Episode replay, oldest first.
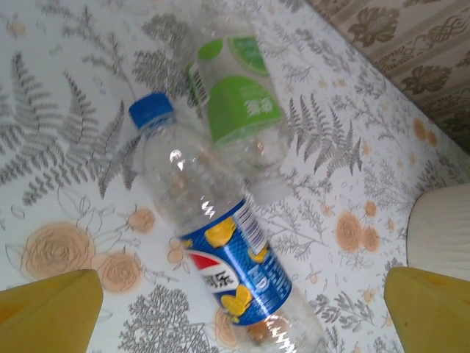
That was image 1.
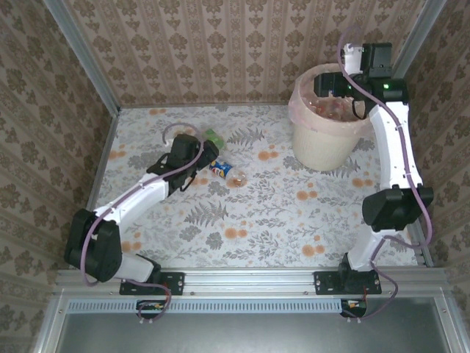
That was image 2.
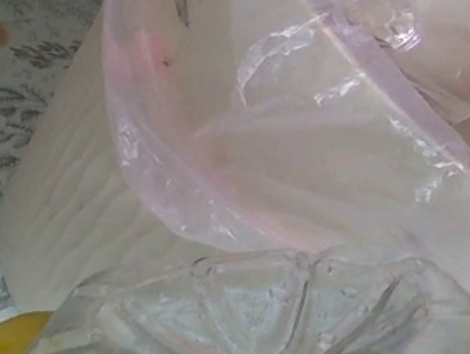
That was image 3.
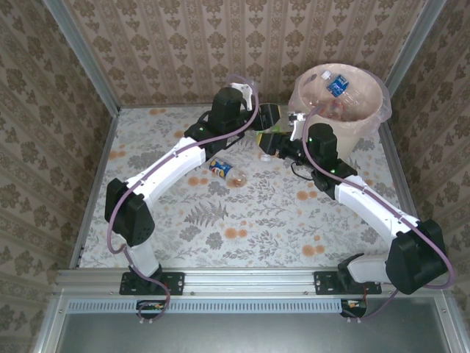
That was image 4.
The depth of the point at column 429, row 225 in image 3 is 0.20 meters.
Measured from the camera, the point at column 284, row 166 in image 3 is 0.21 meters away.
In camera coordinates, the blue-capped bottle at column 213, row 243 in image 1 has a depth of 0.19 meters.
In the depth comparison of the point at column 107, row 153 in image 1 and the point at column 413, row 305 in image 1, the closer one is the point at column 413, row 305 in image 1.
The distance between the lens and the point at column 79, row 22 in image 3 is 0.55 meters.
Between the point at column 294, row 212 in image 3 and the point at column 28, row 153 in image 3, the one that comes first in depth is the point at column 294, row 212 in image 3.
